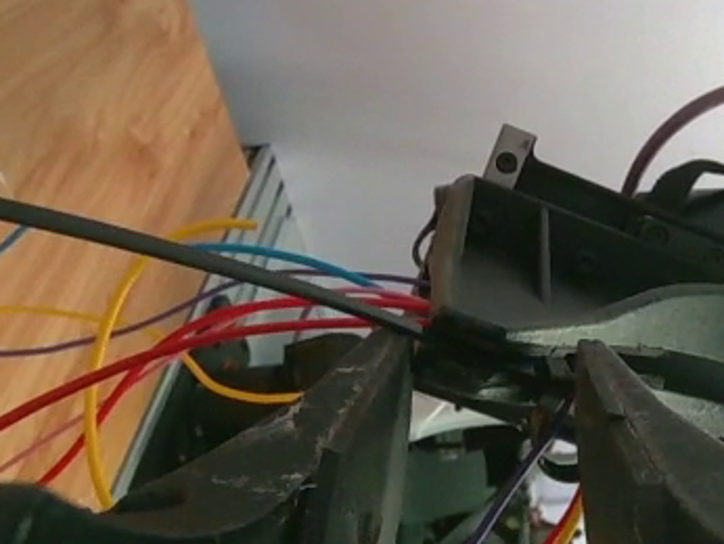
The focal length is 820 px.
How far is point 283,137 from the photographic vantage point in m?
0.82

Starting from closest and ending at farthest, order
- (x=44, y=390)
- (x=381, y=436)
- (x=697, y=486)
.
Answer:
(x=697, y=486), (x=381, y=436), (x=44, y=390)

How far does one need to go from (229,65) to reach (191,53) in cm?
10.8

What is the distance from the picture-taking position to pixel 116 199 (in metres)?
0.54

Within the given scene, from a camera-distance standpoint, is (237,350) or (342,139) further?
(342,139)

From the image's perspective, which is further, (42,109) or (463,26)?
(463,26)

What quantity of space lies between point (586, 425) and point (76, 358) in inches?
16.26

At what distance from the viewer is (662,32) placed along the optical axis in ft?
2.31

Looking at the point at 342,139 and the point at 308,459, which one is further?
the point at 342,139

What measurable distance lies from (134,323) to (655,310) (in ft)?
1.40

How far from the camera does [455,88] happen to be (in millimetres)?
765

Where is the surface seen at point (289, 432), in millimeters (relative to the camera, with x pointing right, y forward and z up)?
(-8, 99, -19)

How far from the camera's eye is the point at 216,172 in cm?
69.6

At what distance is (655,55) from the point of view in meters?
0.72

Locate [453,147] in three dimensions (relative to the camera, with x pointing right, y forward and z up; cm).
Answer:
(9.1, 80.7, 12.4)

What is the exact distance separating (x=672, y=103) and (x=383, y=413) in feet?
2.36

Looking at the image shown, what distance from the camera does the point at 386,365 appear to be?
12.4 cm

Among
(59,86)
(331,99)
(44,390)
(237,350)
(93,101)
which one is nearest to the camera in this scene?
(44,390)

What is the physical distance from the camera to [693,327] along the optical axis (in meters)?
0.19

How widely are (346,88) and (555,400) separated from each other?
0.65 metres

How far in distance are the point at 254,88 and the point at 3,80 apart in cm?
36.5

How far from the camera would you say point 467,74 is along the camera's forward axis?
29.65 inches

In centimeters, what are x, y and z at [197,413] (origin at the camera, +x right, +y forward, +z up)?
(-10.7, 57.3, -9.4)
